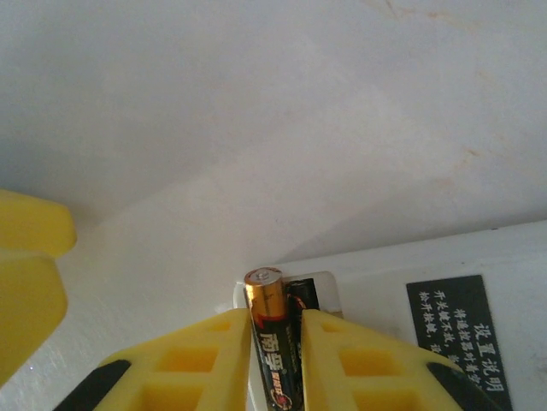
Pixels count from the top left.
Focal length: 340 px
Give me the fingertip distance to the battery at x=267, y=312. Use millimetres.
7 millimetres
